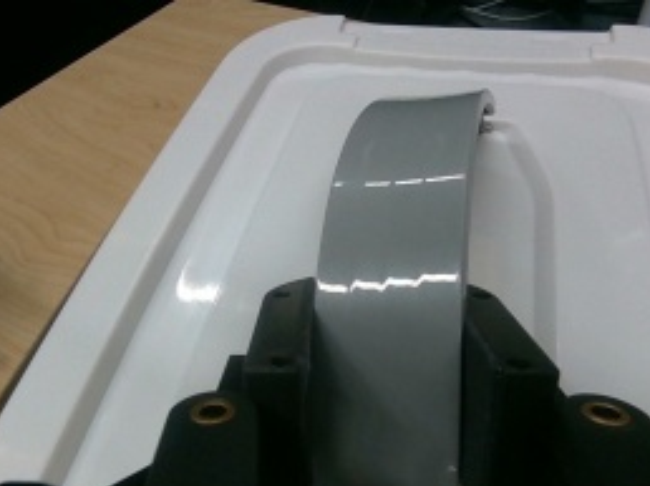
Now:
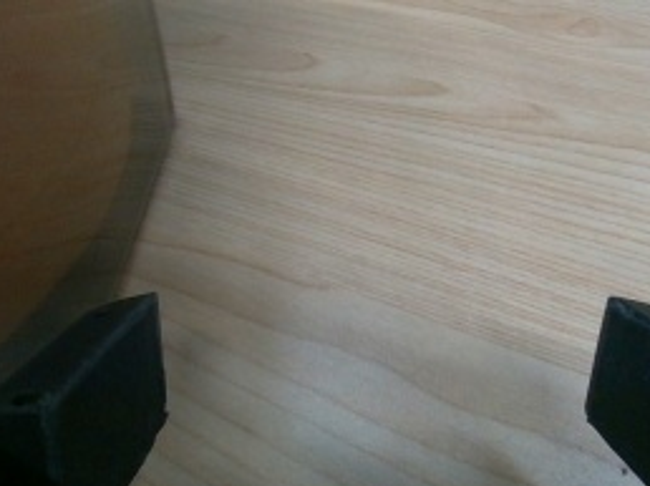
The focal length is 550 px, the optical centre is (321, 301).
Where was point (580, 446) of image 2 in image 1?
out of view
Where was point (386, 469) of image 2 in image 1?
out of view
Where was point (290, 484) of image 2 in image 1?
out of view
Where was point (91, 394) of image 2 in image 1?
on the gripper
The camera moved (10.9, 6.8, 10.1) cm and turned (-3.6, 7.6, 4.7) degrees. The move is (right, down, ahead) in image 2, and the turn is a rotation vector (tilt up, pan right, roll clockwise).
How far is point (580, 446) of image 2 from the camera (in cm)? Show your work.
In image 1: out of view, so can't triangulate
Depth by eye ≈ 11.7 cm
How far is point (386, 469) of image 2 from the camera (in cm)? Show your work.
In image 1: out of view, so can't triangulate
Depth by eye ≈ 11.6 cm
